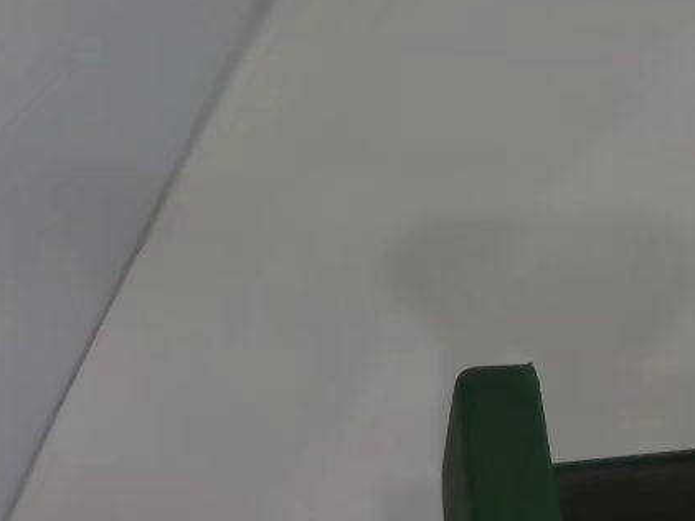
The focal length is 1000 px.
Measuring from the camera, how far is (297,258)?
412 mm

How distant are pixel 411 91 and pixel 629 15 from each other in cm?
9.5

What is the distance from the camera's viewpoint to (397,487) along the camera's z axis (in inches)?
13.86

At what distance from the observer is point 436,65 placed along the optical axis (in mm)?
445

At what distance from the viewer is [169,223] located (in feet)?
1.435

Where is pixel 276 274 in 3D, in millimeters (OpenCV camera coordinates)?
(-29, 6, 411)

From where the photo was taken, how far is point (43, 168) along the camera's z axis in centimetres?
35.8

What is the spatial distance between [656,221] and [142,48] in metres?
0.208

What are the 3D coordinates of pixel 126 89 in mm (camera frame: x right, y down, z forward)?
(-88, -68, 393)

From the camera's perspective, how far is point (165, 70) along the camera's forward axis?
41.6 cm

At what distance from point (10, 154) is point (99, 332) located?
102 millimetres

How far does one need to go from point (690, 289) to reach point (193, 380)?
0.187 meters

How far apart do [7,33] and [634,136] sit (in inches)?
9.34

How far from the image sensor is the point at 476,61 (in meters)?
0.440

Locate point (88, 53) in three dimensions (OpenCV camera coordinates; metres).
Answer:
(-0.096, -0.077, 0.367)

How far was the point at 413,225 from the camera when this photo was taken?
0.405m

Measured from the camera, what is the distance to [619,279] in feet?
1.211

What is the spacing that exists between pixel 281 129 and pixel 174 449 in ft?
0.498
